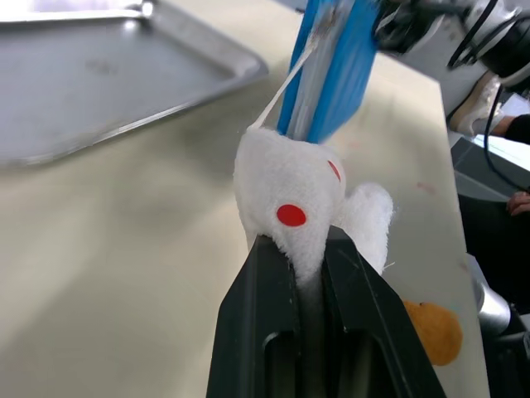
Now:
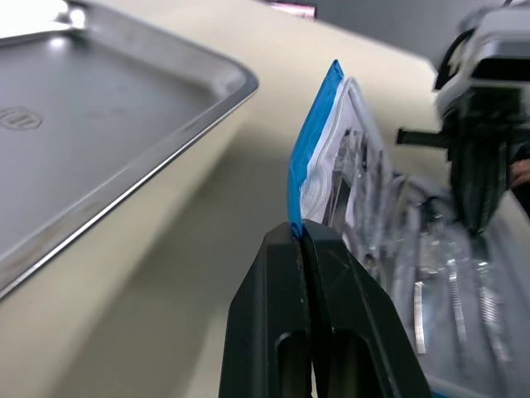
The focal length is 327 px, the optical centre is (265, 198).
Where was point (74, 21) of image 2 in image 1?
[144, 11]
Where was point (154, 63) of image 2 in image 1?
[196, 48]
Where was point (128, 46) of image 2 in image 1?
[179, 33]
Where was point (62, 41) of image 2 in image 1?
[134, 24]
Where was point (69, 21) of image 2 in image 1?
[141, 10]
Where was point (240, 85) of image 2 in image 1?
[254, 70]
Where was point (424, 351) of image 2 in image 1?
hidden
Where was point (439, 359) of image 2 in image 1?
hidden
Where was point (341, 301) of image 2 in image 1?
on the gripper
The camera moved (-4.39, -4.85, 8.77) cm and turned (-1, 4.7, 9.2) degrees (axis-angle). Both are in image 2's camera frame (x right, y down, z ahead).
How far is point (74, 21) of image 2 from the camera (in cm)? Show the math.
Match in image 1: (144, 11)
Lens distortion: small
With the camera's turn undone = (144, 11) rotated by (1, -4.7, -9.2) degrees = (80, 21)
Shift in x = 80 - 74 = 6 px, too small to triangulate
Estimated depth ≈ 29.7 cm
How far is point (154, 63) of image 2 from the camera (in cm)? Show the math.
Match in image 1: (196, 48)
Lens distortion: small
With the camera's turn undone = (196, 48) rotated by (1, -4.7, -9.2) degrees = (142, 53)
Shift in x = 142 - 154 = -12 px
Pixels from centre = 142 - 265 = -123 px
Depth = (focal length · move right - pixels from centre · move ahead) / shift = (327 · (-4.39) - (-123) · 8.77) / (-12) = (-1435.53 - (-1078.71)) / (-12) = -356.82 / (-12) = 29.7 cm
